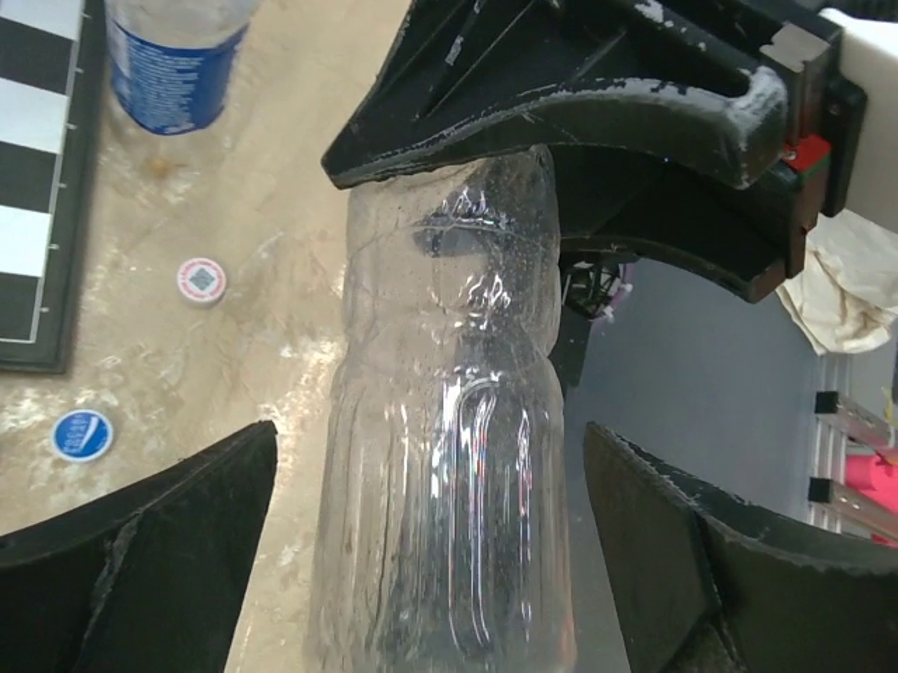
Would moving the gripper leftward in the image take it from the bottle at (441,575) toward the white cap at (201,276)?
Answer: yes
Ignoring the half of the frame that the white cap at (201,276) is missing from, which half remains to look at, right or left?
Answer: left
If the blue cap at (82,433) started tipping sideways toward the bottle at (441,575), which side of the blue cap at (82,433), right or left as the camera sees it, would need a brace?
Answer: right
